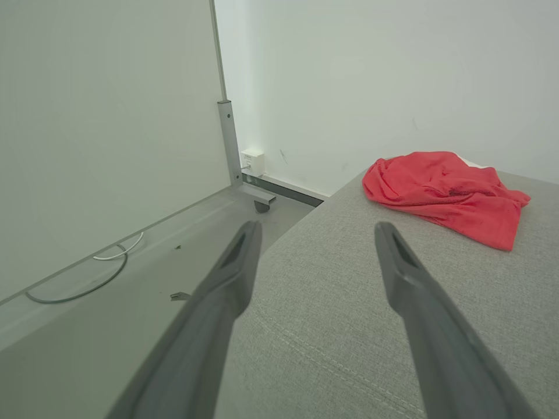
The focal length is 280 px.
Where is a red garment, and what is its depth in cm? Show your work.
Position in the image: (450, 194)
Opposite edges: (375, 163), (519, 217)
Apparent size = sqrt((519 - 375)^2 + (217 - 163)^2) = 154 px
Physical size: about 20.9 cm
Depth = focal length * physical size / apparent size = 280 * 20.9 / 154 = 38.0 cm
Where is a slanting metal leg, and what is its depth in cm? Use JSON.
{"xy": [262, 196], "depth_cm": 96.8}
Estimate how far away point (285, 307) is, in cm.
27.9
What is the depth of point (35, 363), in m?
0.531
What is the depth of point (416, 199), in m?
0.357
